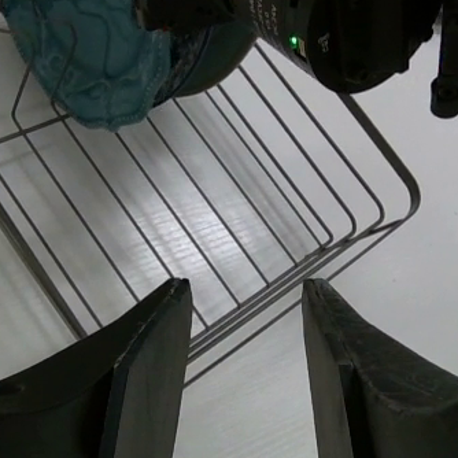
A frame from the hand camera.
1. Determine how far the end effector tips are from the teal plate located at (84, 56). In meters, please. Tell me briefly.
Around 0.281 m, I'd say.
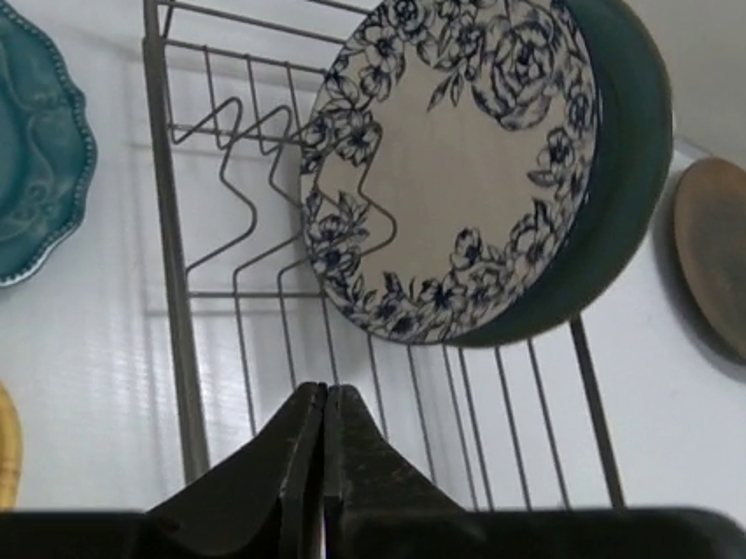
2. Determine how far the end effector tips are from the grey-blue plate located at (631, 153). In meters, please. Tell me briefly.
Around 0.259 m, I'd say.
